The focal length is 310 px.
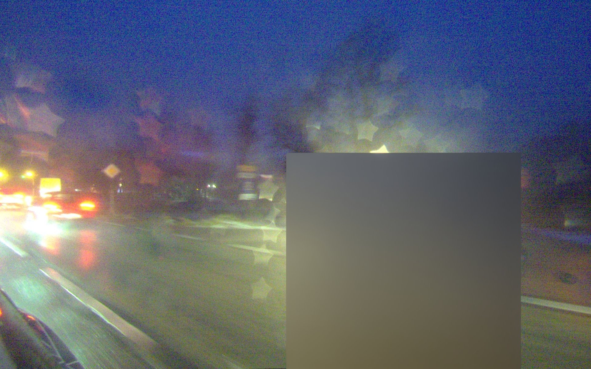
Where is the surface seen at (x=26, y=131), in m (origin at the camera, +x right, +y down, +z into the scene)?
(-24.64, -4.75, 28.65)

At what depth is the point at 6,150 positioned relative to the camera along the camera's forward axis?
28.1 m

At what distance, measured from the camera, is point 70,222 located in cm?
1072

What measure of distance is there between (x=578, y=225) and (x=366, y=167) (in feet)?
51.6

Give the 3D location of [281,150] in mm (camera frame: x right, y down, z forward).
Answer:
(-683, -2259, 21451)

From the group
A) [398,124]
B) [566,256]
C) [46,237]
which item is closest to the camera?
[566,256]

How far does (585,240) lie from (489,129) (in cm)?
1093

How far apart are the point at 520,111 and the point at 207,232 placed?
2160 centimetres

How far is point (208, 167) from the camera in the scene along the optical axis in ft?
80.9

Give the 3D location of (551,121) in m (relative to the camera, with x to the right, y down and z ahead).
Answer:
(16.53, -3.84, 19.45)

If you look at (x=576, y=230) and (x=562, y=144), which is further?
(x=562, y=144)

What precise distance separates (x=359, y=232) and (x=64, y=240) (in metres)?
8.46

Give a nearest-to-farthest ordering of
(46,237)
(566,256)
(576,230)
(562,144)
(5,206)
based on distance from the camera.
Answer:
(566,256), (46,237), (576,230), (562,144), (5,206)

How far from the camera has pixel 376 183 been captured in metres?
10.2

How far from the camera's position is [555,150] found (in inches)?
770

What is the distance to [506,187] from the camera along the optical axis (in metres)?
21.2

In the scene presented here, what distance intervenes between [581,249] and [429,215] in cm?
411

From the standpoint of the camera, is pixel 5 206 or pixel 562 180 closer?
pixel 562 180

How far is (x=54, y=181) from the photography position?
99.2 ft

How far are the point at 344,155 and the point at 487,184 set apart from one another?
10690 millimetres

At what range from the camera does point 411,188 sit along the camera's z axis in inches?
401

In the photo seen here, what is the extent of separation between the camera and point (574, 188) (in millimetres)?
17717

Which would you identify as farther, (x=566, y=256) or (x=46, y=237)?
(x=46, y=237)
